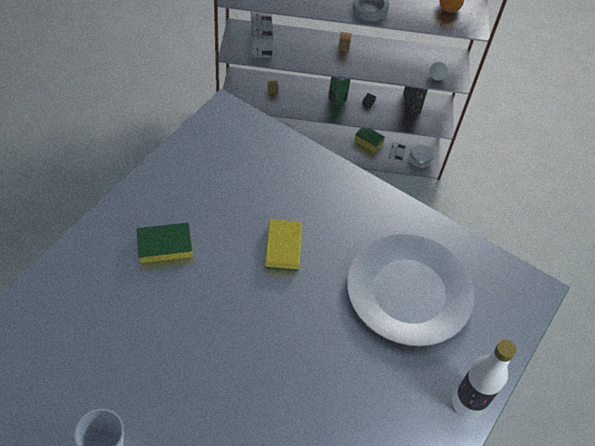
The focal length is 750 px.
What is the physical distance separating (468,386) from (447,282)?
0.275m

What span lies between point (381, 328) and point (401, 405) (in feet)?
0.481

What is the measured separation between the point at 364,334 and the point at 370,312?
0.148 ft

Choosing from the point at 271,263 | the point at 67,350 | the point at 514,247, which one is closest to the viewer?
the point at 67,350

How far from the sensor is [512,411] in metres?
2.212

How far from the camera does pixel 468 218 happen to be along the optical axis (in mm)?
2597

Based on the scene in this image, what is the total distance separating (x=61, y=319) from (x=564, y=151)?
2056 millimetres

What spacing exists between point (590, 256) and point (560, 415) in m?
0.598

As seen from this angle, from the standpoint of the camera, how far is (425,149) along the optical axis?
270.3cm

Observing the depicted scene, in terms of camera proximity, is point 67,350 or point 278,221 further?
point 278,221

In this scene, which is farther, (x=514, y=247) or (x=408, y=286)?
(x=514, y=247)

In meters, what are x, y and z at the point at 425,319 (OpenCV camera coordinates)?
(0.245, 0.185, 1.445)

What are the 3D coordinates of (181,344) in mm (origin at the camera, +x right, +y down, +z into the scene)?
(-214, 224, 1384)

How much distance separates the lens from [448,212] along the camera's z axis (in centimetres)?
260.5

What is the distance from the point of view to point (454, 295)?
1474 mm

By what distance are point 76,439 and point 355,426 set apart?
47.1cm

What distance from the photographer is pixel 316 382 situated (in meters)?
1.362

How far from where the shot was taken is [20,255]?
2389 mm

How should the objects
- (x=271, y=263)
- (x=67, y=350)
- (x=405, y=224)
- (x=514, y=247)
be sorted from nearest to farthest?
(x=67, y=350)
(x=271, y=263)
(x=405, y=224)
(x=514, y=247)

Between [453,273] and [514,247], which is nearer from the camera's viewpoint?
[453,273]

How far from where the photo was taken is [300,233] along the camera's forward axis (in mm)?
1512

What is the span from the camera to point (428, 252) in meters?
1.523

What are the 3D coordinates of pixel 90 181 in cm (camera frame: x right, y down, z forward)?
(-70.7, -14.1, 257.0)
